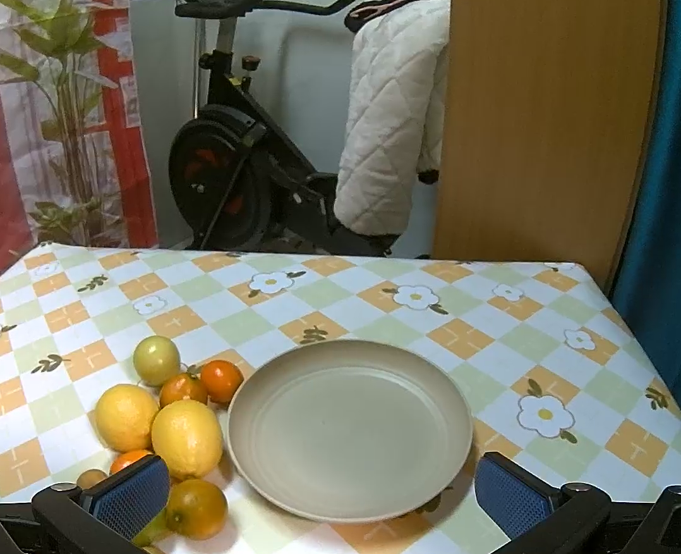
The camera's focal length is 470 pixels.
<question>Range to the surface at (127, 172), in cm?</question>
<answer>About 122.1 cm.</answer>
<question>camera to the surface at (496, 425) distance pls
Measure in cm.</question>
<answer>The surface at (496, 425) sits about 39.0 cm away.</answer>
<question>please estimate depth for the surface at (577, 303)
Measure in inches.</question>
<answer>22.5 in from the camera.</answer>
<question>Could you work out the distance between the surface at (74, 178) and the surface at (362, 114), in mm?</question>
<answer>About 752 mm, straight-line.</answer>
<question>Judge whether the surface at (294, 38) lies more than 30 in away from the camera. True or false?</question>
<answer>true</answer>
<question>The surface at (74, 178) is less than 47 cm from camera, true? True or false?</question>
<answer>false</answer>
